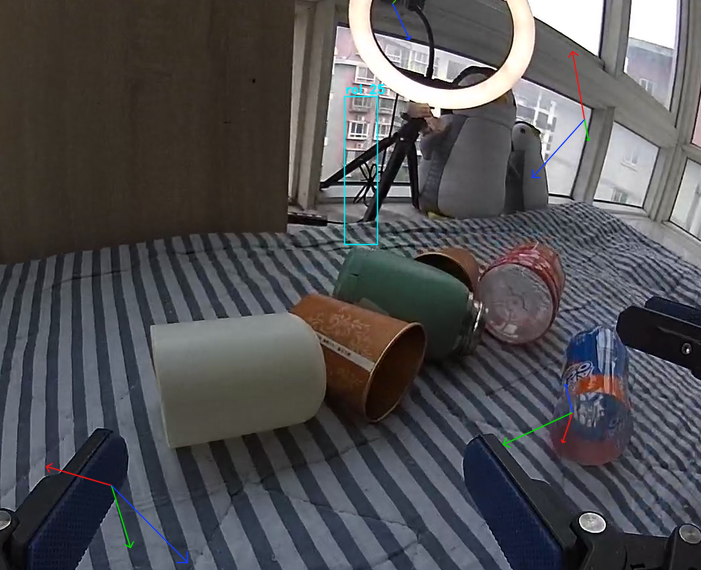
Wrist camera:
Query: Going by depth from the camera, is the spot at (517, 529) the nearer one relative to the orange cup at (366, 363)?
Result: yes
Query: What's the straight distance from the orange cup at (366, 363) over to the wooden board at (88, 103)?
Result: 16.5 inches
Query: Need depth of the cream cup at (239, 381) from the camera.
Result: 8.1 inches
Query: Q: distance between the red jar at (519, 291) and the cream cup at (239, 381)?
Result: 10.9 inches
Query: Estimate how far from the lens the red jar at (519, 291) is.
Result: 14.5 inches
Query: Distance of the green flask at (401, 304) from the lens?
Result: 12.5 inches
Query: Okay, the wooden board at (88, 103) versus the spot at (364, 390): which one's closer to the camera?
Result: the spot at (364, 390)
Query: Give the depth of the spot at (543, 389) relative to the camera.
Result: 13.1 inches
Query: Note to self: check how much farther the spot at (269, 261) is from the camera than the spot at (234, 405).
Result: 9.7 inches
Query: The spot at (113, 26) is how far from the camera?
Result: 13.6 inches
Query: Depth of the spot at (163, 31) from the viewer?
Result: 15.0 inches
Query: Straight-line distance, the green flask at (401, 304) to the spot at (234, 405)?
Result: 6.3 inches
